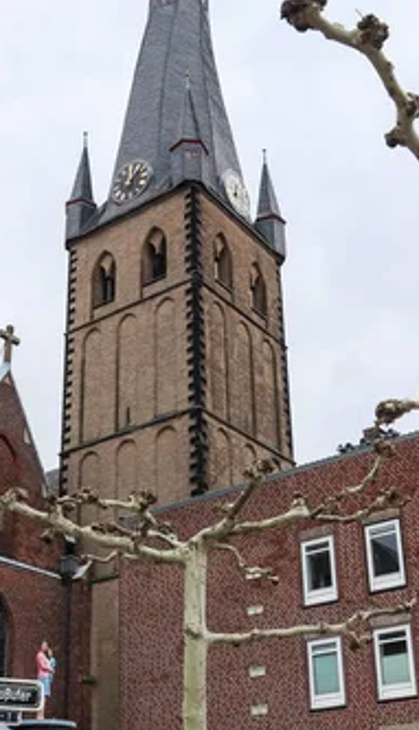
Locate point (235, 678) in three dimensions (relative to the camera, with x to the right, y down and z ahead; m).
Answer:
(0.72, 8.46, 27.72)

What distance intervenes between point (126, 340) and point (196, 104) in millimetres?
14196

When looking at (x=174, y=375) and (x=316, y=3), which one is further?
(x=174, y=375)

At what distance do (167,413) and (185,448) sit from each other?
208 centimetres

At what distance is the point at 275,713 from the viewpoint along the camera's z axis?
2669 centimetres

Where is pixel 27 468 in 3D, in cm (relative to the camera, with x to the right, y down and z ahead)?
(-652, 368, 3734)

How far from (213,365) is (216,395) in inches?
53.4

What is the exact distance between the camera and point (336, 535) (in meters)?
27.6

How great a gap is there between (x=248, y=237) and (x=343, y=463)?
24995 mm

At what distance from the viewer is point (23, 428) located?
37765 mm

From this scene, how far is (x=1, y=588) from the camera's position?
109 ft

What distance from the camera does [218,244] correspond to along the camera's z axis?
48.9 m

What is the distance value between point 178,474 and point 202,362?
16.3 feet

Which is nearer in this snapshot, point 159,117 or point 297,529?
point 297,529

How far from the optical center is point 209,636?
8.81 metres

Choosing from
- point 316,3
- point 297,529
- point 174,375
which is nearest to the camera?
point 316,3

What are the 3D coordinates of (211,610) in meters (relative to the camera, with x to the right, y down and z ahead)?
(0.06, 6.93, 29.18)

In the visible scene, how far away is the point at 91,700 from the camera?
35.3m

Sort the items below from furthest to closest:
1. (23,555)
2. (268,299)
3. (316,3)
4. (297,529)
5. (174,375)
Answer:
(268,299) → (174,375) → (23,555) → (297,529) → (316,3)

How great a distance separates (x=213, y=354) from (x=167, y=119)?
48.8 ft

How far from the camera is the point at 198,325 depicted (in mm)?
43962

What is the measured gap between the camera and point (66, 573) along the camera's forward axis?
24.7 m

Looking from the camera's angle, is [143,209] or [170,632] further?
[143,209]
